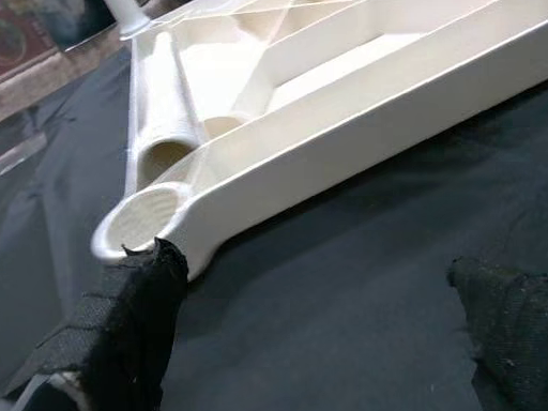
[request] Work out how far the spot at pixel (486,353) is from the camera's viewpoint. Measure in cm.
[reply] The depth is 8.6 centimetres.
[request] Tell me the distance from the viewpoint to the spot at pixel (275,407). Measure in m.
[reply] Approximately 0.160 metres.
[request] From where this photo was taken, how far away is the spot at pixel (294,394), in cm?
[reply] Roughly 16.1 centimetres from the viewpoint.
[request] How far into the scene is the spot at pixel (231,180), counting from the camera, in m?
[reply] It's roughly 0.204 metres from the lens.
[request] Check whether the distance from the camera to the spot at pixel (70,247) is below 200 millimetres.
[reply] no
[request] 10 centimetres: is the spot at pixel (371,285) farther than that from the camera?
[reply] yes
